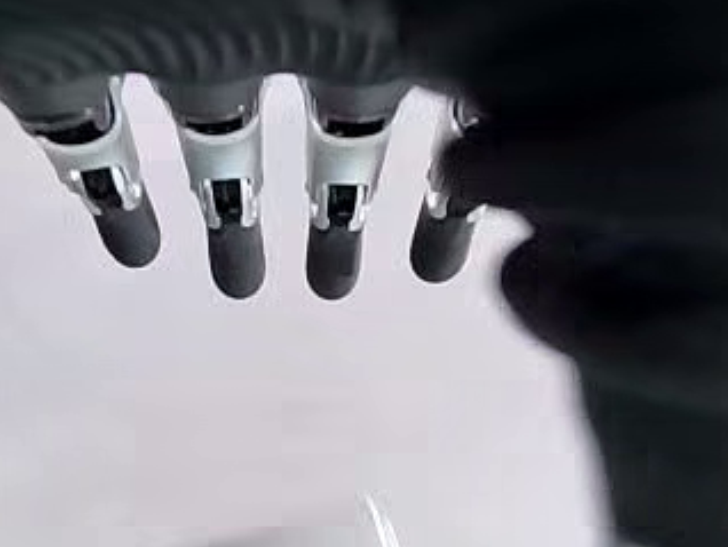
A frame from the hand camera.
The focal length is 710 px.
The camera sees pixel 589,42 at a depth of 8.0 cm.
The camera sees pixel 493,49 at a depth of 7.3 cm.
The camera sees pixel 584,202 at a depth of 9.5 cm.
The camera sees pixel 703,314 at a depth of 9.8 cm.
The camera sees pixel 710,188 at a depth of 8.6 cm.
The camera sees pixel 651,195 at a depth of 9.0 cm.
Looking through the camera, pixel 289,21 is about 10.4 cm away.
